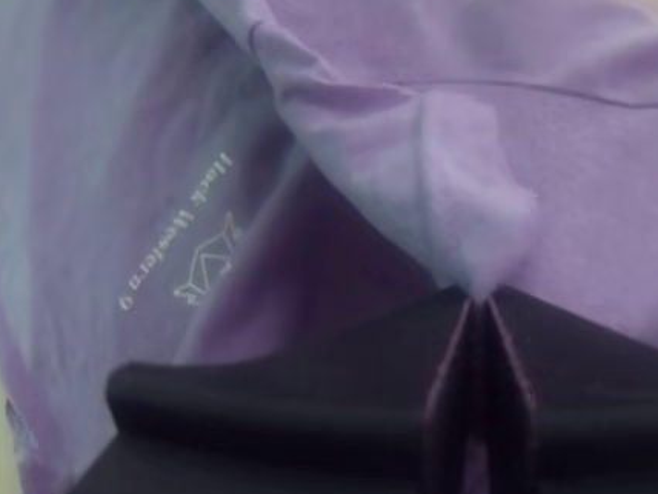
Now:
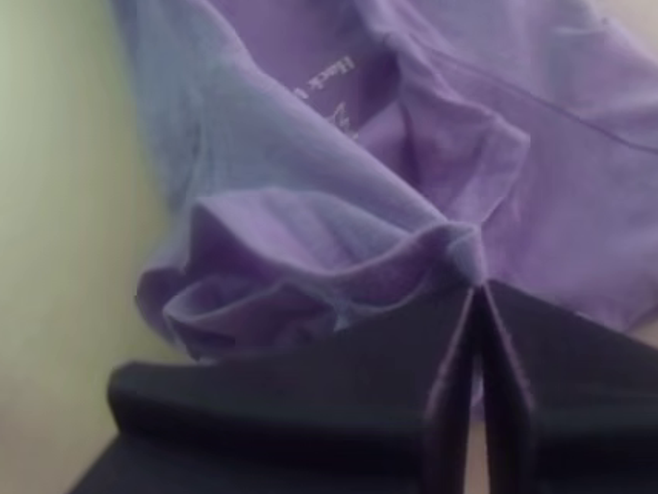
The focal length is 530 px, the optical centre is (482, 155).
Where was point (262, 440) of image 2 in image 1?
on the gripper
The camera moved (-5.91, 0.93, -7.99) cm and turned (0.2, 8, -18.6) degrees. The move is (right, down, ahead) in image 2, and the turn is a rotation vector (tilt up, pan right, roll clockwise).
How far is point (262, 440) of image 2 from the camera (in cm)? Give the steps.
In image 1: it moves with the camera, so can't triangulate
Depth by eye ≈ 3.6 cm
